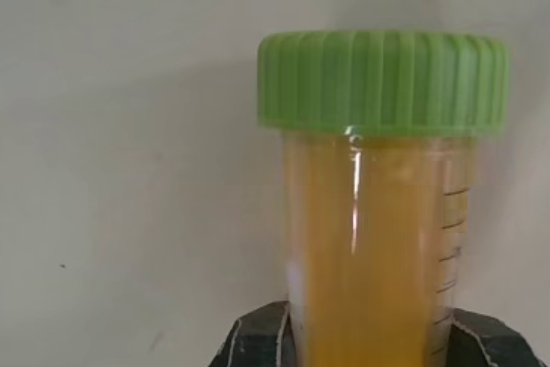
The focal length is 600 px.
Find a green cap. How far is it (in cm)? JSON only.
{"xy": [371, 80], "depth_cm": 7.3}
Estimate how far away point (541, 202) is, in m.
0.108
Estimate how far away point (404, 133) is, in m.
0.075
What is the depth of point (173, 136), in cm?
11.2
